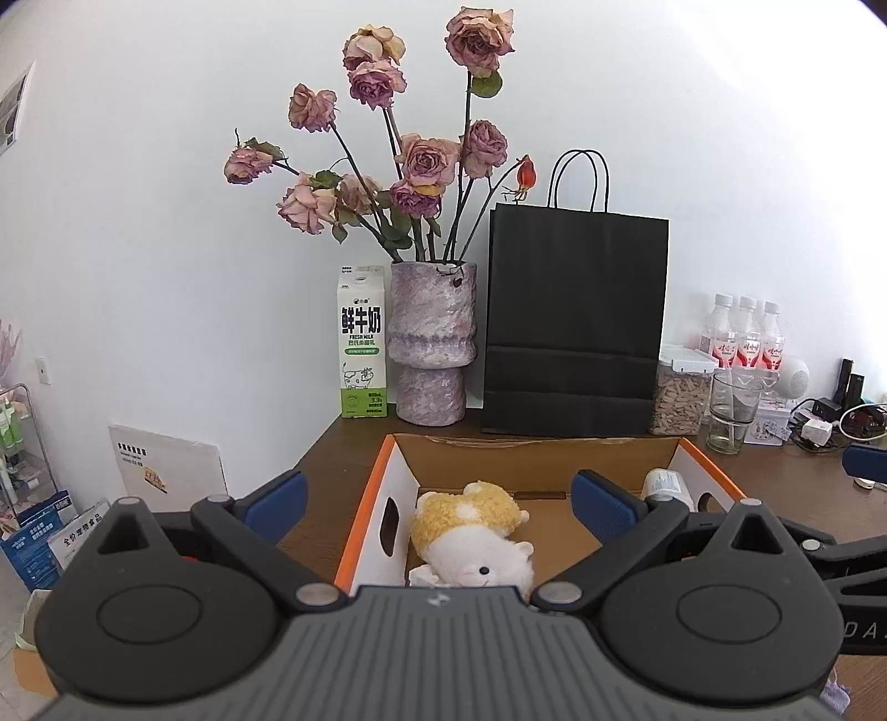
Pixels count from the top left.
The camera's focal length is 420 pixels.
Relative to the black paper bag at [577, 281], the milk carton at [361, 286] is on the left in the image.
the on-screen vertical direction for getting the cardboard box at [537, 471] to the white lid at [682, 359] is up
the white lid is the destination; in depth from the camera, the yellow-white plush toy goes farther
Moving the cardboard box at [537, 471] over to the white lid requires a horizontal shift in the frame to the right.
